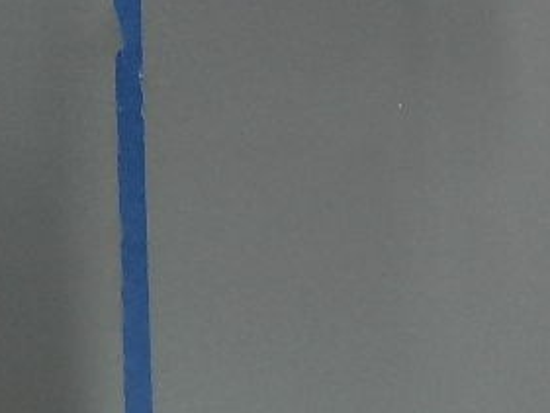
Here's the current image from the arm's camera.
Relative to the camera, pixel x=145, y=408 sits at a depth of 33.4 centimeters.
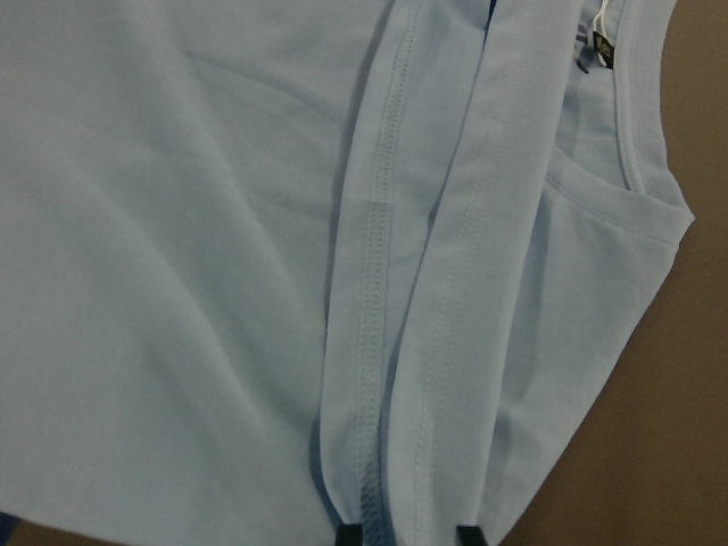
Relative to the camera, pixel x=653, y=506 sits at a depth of 19.4 centimeters.
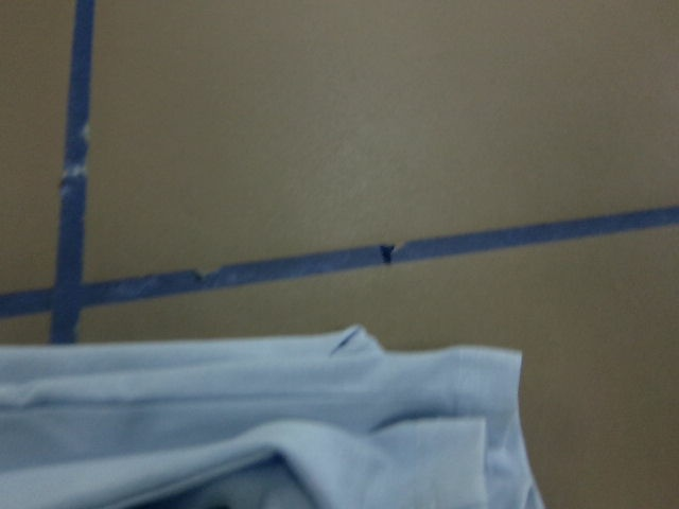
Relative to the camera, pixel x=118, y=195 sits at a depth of 21.4 centimeters.
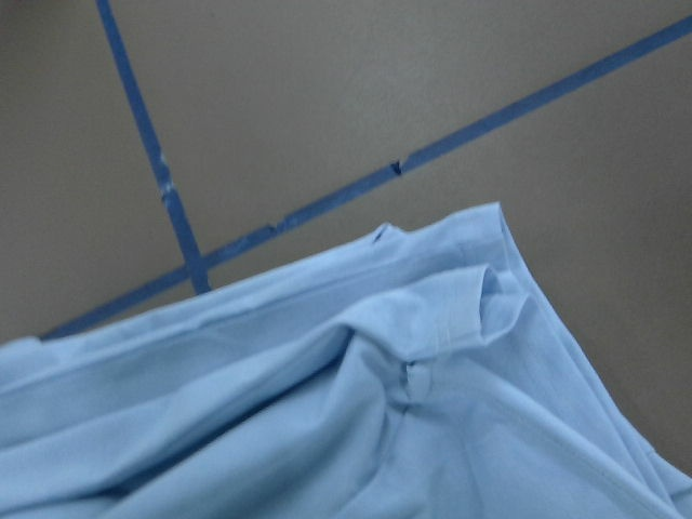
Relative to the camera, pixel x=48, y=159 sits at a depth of 33.9 centimeters.
